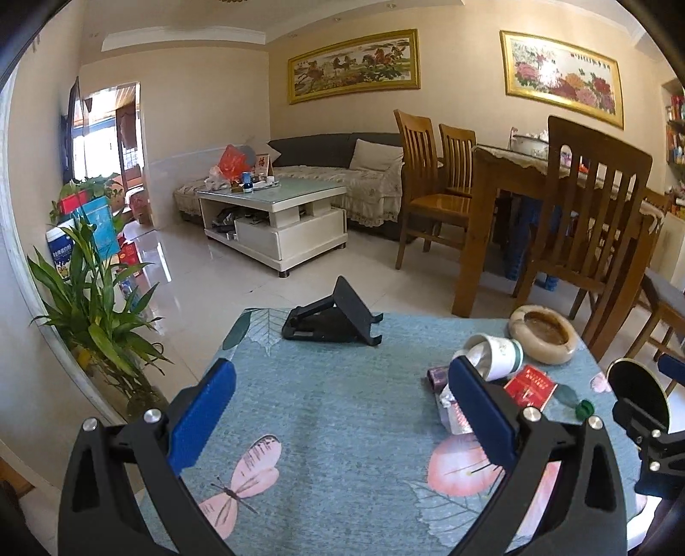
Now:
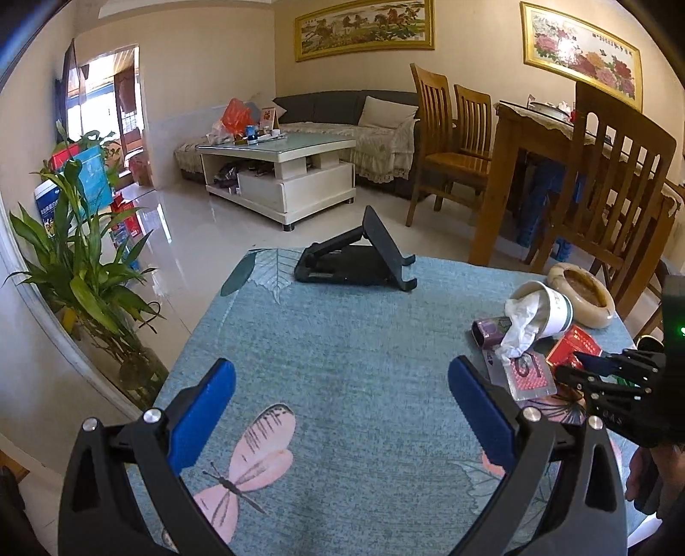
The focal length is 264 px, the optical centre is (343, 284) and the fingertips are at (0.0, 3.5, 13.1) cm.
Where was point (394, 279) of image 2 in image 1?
[362, 336]
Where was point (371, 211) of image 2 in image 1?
[342, 280]
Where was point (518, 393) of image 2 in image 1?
[457, 427]
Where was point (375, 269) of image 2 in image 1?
[347, 328]
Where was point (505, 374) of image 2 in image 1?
[448, 413]
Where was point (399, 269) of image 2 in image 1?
[368, 327]
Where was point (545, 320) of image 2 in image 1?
[488, 366]
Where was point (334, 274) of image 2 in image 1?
[314, 333]
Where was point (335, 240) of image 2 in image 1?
[314, 305]
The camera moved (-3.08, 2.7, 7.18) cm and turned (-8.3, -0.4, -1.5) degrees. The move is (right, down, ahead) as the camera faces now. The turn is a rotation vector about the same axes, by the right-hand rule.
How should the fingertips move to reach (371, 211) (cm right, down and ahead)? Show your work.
Match in image 1: (342, 280)
Lens distortion: too large to triangulate
Estimated depth ≈ 30.0 cm
Right of the camera ≈ 3.3 cm
Down from the camera ≈ -8.6 cm
From the fingertips = (right, down, depth) - fingertips = (3.3, -8.6, 30.0) - (0.0, 3.5, 13.1) = (3.3, -12.1, 16.9) cm
Is that point where the fingertips would close? no
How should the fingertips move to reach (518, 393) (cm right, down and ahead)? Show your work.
Match in image 1: (457, 427)
Lens distortion: too large to triangulate
Estimated depth ≈ 17.3 cm
Right of the camera ≈ 14.9 cm
Down from the camera ≈ 9.3 cm
From the fingertips = (right, down, depth) - fingertips = (14.9, 9.3, 17.3) - (0.0, 3.5, 13.1) = (14.9, 5.8, 4.2) cm
Is that point where the fingertips would close? no
